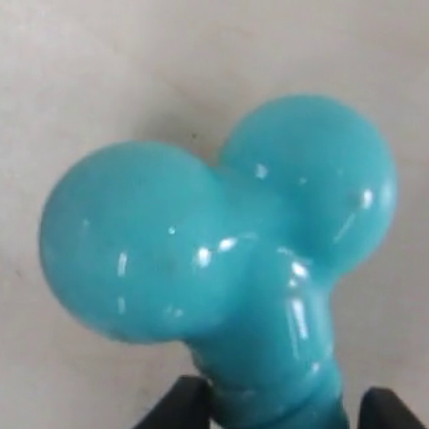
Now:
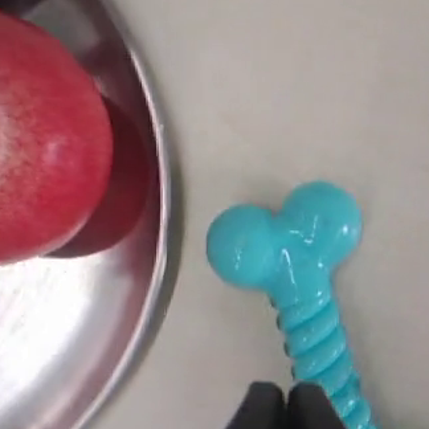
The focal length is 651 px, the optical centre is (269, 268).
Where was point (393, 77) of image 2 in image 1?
out of view
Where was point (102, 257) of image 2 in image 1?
out of view
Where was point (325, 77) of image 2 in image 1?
out of view
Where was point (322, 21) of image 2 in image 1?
out of view
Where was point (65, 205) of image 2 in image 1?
out of view
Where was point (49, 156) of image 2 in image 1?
out of view
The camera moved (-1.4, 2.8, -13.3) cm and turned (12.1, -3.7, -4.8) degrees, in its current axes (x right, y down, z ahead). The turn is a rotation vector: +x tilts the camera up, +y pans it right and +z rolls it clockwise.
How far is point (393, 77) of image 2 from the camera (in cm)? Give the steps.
Match in image 1: out of view, so can't triangulate
Estimated depth ≈ 26.9 cm
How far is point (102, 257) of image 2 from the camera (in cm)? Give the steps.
Match in image 1: out of view, so can't triangulate
Estimated depth ≈ 26.3 cm
